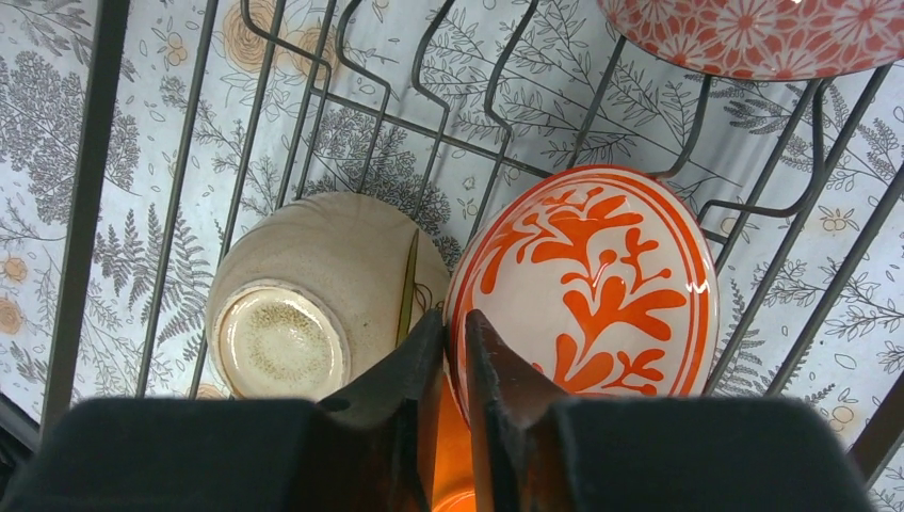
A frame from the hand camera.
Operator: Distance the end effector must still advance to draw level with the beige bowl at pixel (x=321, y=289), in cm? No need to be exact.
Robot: 2 cm
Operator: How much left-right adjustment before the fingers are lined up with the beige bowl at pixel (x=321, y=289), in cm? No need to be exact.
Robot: Left 5 cm
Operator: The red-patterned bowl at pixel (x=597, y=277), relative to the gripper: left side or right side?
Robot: Right
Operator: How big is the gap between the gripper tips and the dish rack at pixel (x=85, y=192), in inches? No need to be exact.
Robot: 6 in
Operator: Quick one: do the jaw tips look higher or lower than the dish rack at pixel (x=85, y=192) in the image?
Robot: Lower
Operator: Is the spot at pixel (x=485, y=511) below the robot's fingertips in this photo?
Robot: Yes
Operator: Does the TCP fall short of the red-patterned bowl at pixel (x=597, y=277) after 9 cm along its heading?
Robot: No
